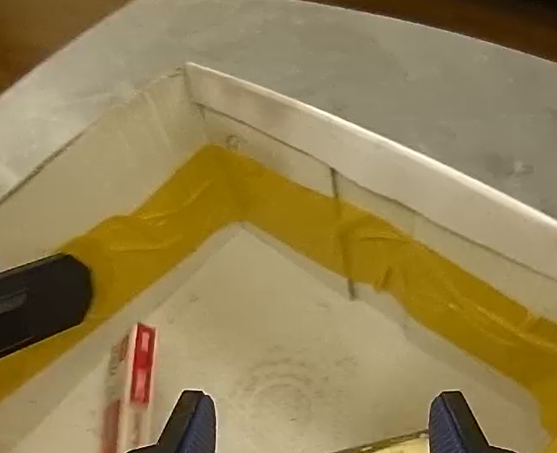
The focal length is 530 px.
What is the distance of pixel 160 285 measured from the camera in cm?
30.3

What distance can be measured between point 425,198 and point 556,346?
76 millimetres

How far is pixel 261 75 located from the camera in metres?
0.452

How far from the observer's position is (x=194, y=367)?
0.274 meters

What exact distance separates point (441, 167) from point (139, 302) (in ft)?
0.634

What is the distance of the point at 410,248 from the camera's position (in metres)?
0.210

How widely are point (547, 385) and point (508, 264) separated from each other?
0.069 meters

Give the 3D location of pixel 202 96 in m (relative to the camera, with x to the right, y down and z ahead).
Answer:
(-0.037, -0.062, 0.245)

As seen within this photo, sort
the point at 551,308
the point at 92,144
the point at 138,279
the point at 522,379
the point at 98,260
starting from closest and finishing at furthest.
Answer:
1. the point at 551,308
2. the point at 522,379
3. the point at 92,144
4. the point at 98,260
5. the point at 138,279

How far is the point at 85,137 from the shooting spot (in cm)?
22.3

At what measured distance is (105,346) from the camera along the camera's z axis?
28.6 cm

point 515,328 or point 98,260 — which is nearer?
point 515,328

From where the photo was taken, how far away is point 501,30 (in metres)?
1.288

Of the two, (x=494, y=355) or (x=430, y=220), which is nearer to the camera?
(x=430, y=220)

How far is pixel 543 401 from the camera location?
0.202 metres

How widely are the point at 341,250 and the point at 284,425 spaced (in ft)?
0.293

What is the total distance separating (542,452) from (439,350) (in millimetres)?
75

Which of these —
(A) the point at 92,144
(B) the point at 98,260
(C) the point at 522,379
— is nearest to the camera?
(C) the point at 522,379

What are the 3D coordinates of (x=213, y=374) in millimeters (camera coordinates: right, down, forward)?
(-35, 77, 268)

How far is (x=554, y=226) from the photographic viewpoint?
14.5 centimetres

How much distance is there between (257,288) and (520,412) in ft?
0.516

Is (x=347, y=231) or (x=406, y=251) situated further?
(x=347, y=231)

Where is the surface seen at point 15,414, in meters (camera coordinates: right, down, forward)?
(-0.148, 0.101, 0.255)
